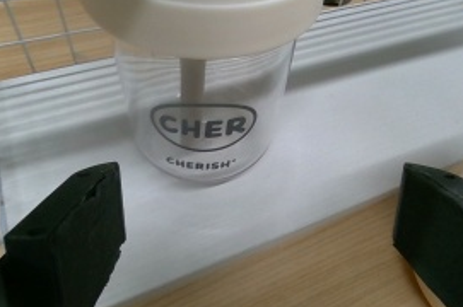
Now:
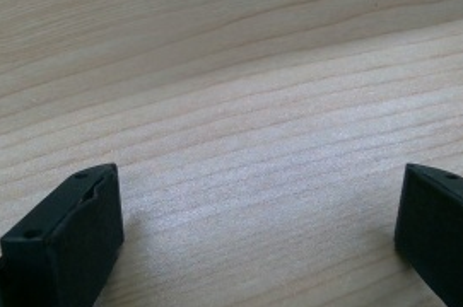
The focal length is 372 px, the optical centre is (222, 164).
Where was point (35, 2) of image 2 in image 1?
out of view
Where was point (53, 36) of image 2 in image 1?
out of view
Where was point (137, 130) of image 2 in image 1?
out of view
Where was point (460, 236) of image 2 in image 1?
on the gripper
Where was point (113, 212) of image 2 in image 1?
on the gripper
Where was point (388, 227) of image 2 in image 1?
moved
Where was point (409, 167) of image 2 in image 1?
on the gripper
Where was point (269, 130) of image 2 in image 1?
out of view
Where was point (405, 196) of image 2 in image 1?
on the gripper
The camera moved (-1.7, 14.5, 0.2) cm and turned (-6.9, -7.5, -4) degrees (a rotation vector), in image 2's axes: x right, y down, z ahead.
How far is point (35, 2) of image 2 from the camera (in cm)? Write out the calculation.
Same point in image 1: out of view, so can't triangulate
Depth by eye ≈ 15.2 cm
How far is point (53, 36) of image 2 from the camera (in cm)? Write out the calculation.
Same point in image 1: out of view, so can't triangulate
Depth by eye ≈ 14.3 cm
